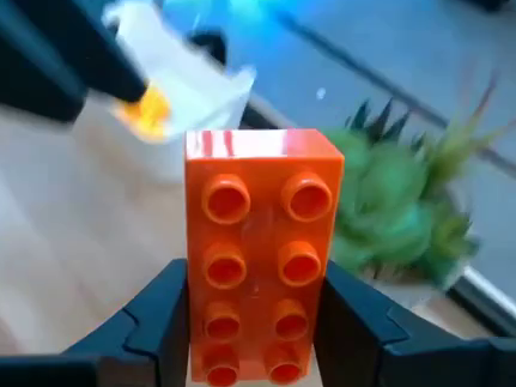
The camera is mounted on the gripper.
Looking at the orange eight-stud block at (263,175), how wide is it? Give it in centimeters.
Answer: approximately 3.1 cm
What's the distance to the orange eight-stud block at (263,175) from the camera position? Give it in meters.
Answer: approximately 0.079 m
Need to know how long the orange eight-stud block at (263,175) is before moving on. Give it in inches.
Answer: approximately 2.5 in
